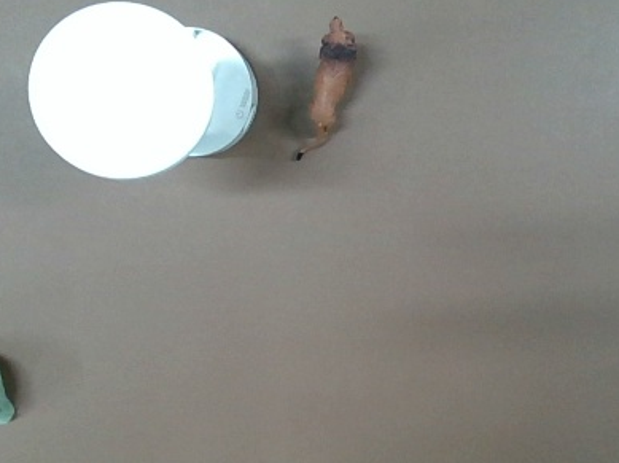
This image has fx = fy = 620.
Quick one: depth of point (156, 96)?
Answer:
404 mm.
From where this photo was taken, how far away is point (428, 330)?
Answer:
638 mm.
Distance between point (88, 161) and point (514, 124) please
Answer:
404 mm.
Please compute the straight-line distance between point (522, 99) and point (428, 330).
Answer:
248 mm.
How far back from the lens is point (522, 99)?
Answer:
604 mm.
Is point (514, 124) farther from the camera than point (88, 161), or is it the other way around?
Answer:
Point (514, 124).
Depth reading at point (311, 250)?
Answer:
634 mm.
